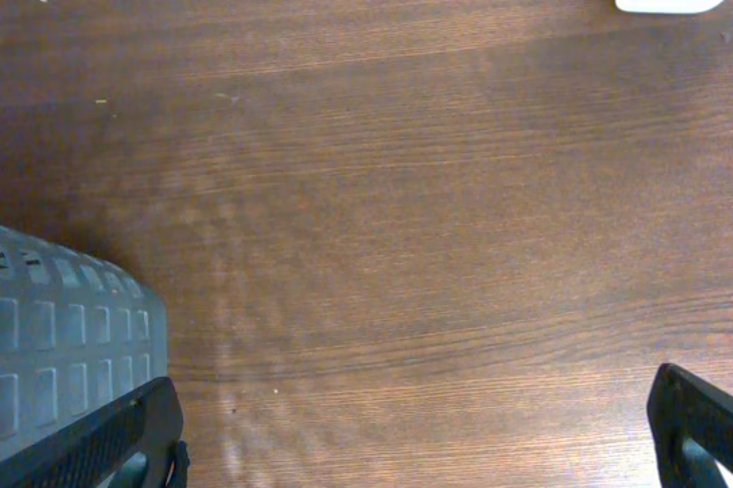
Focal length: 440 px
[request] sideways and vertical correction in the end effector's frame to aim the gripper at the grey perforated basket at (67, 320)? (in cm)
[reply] left by 18.5, down by 7.1
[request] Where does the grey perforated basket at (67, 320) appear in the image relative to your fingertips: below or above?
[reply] above
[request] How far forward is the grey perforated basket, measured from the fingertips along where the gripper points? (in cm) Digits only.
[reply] 12.6
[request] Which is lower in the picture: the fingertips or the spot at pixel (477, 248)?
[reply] the fingertips
